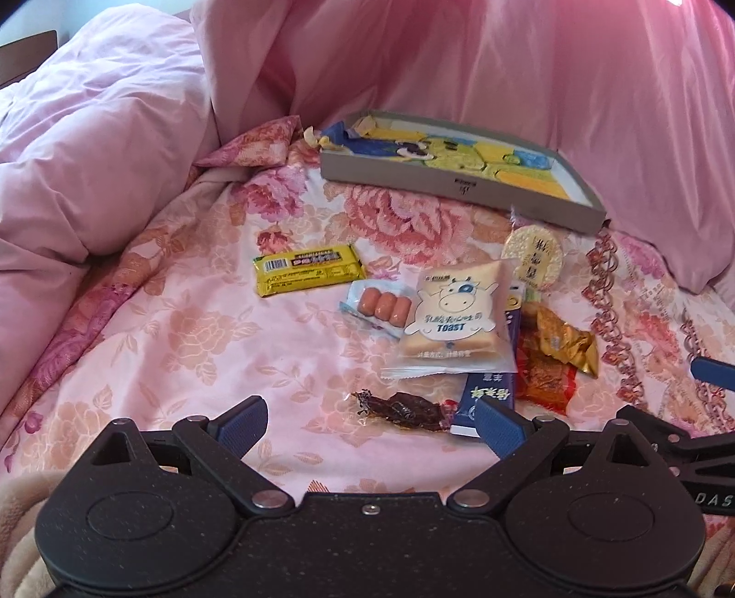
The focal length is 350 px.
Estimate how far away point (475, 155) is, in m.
0.490
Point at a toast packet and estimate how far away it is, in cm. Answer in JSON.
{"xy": [455, 322], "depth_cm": 26.8}
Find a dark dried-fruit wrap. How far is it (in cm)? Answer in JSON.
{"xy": [404, 410], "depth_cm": 24.0}
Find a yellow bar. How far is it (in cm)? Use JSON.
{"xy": [309, 269], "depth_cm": 34.0}
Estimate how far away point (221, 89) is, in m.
0.337
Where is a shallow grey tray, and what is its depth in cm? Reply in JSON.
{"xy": [441, 182], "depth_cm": 35.2}
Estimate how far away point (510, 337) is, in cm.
26.8
